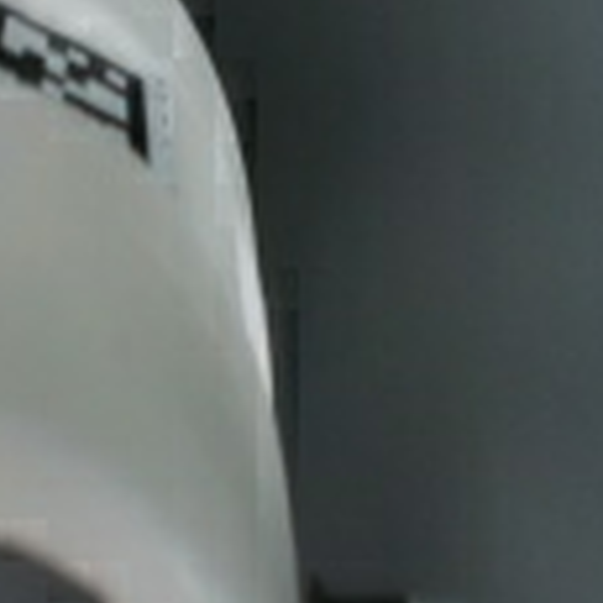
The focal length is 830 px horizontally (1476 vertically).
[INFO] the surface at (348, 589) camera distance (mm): 208
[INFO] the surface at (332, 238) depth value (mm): 194
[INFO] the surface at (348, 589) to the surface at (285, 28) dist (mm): 79
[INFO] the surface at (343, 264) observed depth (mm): 195
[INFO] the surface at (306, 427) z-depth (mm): 200
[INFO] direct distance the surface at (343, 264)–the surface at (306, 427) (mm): 24
